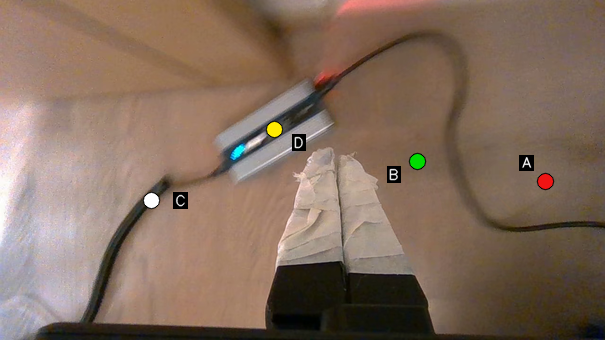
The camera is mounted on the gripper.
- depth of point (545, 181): 53.6 centimeters.
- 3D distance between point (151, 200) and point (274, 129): 33.9 centimeters.
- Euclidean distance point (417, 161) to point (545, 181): 21.9 centimeters.
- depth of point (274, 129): 59.0 centimeters.
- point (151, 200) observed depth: 69.3 centimeters.
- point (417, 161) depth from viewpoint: 58.1 centimeters.
